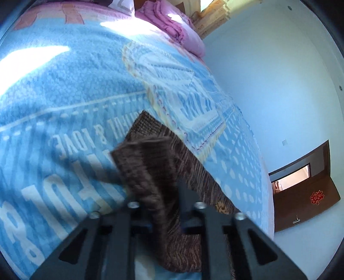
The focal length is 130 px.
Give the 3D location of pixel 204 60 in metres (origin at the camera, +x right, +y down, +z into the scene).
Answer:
(0.597, -1.409, 1.766)

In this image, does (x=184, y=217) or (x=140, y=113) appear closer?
(x=184, y=217)

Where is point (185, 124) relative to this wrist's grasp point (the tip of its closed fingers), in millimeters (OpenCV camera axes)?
(26, -67, 57)

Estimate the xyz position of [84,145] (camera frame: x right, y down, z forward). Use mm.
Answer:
(-55, 0, 74)

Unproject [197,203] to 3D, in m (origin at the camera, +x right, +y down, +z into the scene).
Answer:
(0.019, 0.036, 0.077)

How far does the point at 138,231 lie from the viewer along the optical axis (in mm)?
61

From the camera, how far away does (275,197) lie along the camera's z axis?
205.8cm

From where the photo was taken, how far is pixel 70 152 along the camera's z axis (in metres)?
0.065

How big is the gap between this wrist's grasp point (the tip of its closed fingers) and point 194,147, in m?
0.068

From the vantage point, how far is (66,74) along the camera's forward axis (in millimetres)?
77

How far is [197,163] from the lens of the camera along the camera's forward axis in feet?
0.506

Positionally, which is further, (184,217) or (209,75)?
(209,75)

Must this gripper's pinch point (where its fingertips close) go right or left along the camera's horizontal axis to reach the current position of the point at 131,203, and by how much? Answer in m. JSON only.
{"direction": "left", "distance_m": 0.023}

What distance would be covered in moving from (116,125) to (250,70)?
2236 millimetres

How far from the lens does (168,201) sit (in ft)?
0.323

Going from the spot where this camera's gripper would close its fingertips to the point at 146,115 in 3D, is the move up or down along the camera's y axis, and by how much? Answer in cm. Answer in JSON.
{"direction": "up", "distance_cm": 6.7}

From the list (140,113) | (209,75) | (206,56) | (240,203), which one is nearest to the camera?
(140,113)

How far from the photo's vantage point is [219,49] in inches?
61.47

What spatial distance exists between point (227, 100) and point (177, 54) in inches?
16.47

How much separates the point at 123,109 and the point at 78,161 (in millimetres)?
64

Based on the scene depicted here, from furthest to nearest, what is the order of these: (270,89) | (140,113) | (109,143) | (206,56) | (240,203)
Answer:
1. (206,56)
2. (270,89)
3. (240,203)
4. (140,113)
5. (109,143)

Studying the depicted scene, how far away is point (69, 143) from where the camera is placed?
0.066 m

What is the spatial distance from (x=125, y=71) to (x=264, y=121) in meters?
2.237

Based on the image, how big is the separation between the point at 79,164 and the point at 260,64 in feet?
7.673

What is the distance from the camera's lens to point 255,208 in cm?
30.1

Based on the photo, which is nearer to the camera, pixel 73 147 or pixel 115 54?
pixel 73 147

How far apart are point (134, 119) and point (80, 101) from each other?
0.171 ft
